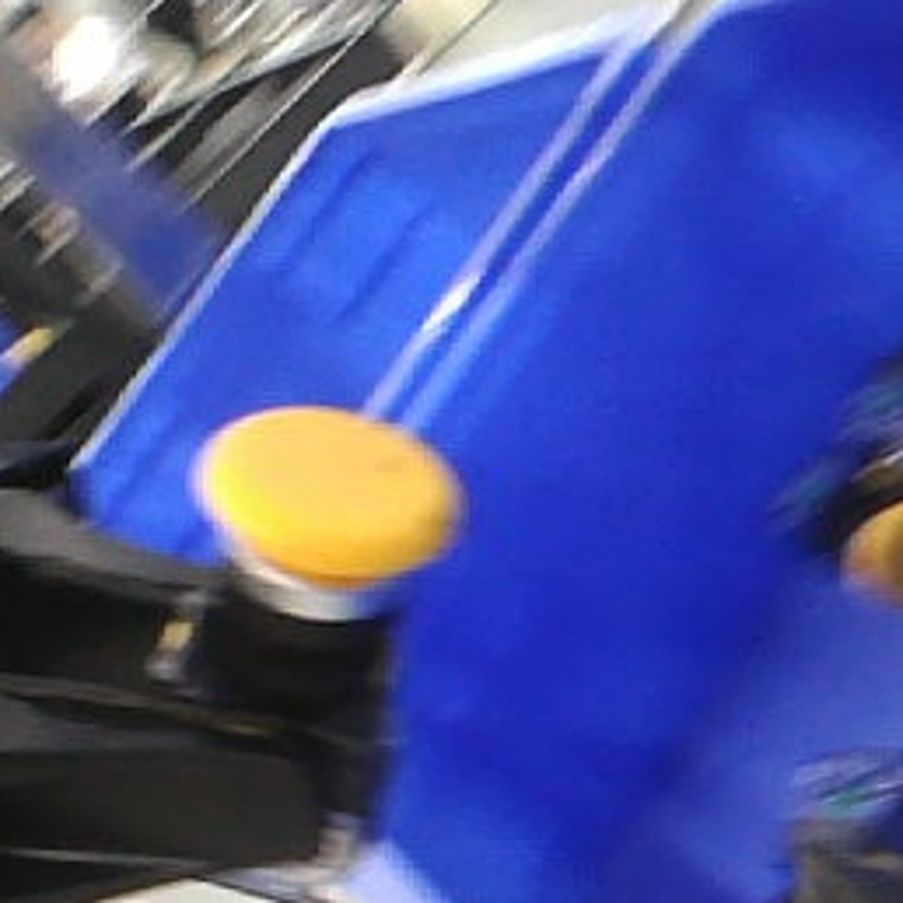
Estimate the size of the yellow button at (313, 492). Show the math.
Physical size ≈ 3.9 cm
Edges: (200, 458), (454, 536)
Size in the image = √((454 - 200)² + (536 - 458)²) = 266 px
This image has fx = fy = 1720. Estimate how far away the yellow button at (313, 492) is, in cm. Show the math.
Distance from the camera = focal length × physical size / size in the image = 1720 × 3.9 / 266 = 25.2 cm
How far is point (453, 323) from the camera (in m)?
0.644
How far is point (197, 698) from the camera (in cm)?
27.0
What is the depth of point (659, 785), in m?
0.636
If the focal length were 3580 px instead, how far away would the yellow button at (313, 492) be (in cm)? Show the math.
Distance from the camera = focal length × physical size / size in the image = 3580 × 3.9 / 266 = 52.5 cm
